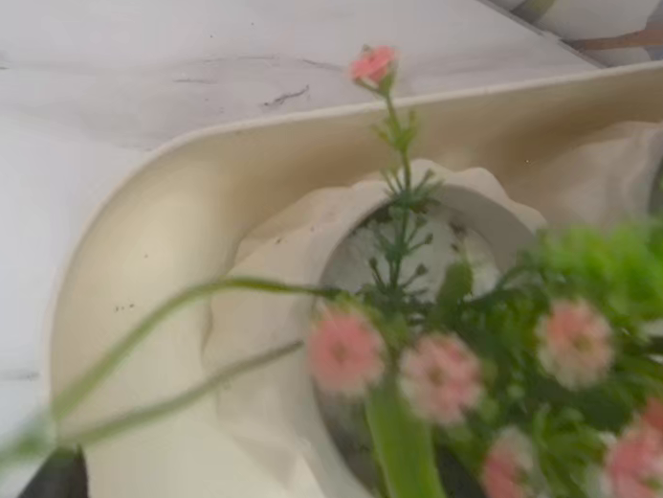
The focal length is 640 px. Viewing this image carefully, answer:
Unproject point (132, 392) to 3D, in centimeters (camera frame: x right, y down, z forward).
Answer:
(-6.6, 4.2, 21.5)

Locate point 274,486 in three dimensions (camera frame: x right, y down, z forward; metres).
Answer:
(-0.021, 0.071, 0.229)

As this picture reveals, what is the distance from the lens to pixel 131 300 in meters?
0.217

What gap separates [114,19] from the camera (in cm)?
22.5

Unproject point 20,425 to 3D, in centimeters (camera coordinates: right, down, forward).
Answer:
(-9.8, 5.0, 20.3)

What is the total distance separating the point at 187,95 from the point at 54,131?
0.050 metres

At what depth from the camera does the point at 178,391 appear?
22.1 centimetres

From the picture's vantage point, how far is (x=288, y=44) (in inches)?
9.80

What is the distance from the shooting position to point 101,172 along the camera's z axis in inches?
8.60

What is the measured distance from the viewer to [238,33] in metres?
0.242

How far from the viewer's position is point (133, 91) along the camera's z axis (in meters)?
0.225

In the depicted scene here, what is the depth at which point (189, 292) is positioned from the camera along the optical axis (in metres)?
0.219

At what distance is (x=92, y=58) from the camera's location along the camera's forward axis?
0.221 meters
